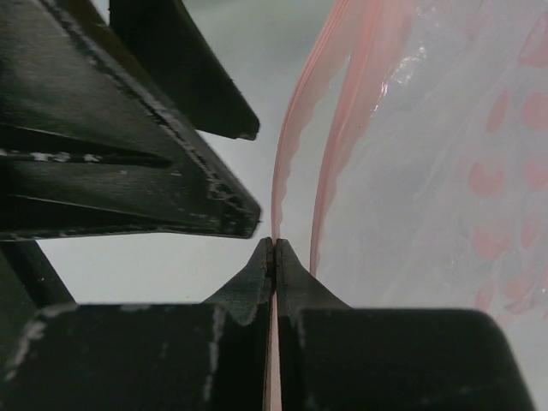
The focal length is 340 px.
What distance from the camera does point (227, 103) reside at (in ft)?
0.60

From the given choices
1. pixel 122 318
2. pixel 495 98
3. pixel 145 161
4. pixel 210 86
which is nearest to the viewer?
pixel 122 318

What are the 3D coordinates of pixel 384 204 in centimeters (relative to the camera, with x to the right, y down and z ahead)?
(10.9, 0.2, 34.1)

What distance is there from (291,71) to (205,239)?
0.673 ft

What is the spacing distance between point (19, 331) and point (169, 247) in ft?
0.68

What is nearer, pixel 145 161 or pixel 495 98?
pixel 145 161

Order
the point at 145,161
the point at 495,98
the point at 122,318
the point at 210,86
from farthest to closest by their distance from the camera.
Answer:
the point at 495,98
the point at 210,86
the point at 145,161
the point at 122,318

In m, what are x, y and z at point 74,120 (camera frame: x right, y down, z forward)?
(-0.056, -0.022, 0.091)

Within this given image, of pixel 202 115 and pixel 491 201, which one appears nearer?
pixel 202 115

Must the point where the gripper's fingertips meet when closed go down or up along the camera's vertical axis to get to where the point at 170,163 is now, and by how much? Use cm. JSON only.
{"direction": "up", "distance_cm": 2.9}

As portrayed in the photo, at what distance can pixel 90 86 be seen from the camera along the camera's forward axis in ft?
0.28

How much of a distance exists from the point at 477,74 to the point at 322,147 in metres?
0.17

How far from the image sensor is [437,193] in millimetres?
333

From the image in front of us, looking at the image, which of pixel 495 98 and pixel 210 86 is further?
pixel 495 98

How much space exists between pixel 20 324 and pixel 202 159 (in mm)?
422

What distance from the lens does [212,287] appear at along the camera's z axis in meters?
0.36

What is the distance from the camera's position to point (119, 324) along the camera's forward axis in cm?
3.3

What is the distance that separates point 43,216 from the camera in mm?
101

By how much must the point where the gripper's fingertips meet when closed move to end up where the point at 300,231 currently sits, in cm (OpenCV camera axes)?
(2.6, 1.4, 20.5)

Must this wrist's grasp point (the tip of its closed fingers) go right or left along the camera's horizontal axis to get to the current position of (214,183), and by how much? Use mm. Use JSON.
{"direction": "left", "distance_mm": 19}

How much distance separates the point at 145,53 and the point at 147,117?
0.313 ft

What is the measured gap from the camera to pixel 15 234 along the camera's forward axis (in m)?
0.10

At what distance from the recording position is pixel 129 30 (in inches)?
6.39

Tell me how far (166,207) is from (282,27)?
0.32 m

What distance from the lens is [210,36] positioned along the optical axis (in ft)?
1.23

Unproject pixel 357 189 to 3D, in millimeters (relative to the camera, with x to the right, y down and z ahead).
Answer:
(83, -13, 346)

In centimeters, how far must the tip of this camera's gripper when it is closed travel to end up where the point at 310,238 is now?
20.7
